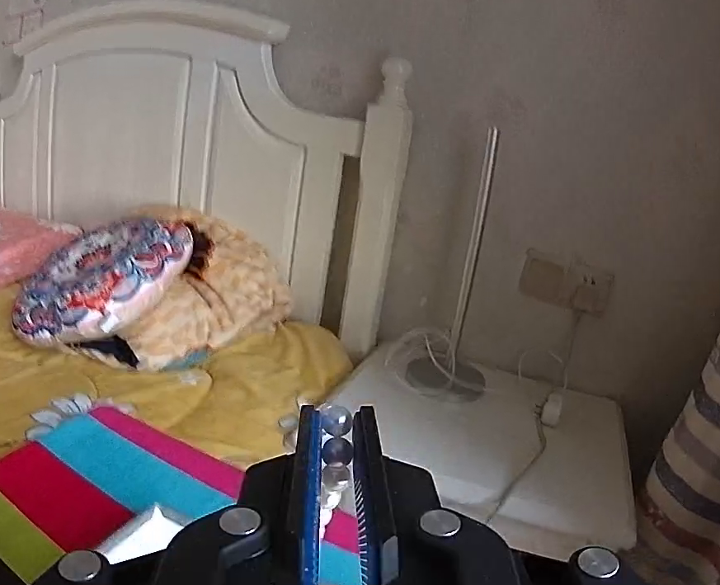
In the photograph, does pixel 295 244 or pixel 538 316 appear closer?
pixel 538 316

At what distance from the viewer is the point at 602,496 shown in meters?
0.644

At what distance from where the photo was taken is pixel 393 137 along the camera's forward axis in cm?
90.9

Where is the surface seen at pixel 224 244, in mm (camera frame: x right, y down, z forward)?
(-278, -99, 1022)

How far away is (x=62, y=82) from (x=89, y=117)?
0.179 meters

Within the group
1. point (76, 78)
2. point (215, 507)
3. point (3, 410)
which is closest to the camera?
point (215, 507)

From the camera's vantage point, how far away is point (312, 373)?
901 mm

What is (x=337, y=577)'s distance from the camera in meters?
0.325

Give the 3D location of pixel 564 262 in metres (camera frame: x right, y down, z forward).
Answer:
(0.387, -0.056, 0.908)

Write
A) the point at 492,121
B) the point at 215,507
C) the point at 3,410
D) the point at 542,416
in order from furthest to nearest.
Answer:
the point at 492,121 → the point at 542,416 → the point at 3,410 → the point at 215,507

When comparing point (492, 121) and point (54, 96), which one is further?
point (54, 96)

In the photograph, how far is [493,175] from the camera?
0.835m

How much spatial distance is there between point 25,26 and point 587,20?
167.1 cm

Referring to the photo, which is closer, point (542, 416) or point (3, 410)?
point (3, 410)

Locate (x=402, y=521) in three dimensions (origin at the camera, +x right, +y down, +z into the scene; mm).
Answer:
(8, 38, 80)

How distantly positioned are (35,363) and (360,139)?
0.743 metres

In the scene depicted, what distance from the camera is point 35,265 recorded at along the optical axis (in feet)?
3.680

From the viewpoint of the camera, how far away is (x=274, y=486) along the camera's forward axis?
0.089 metres

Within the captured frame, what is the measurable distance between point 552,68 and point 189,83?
0.779 meters

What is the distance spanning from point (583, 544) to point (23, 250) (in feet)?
4.434

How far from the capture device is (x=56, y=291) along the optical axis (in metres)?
0.780

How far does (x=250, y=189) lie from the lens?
1.061 m

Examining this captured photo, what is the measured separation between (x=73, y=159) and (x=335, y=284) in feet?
2.828
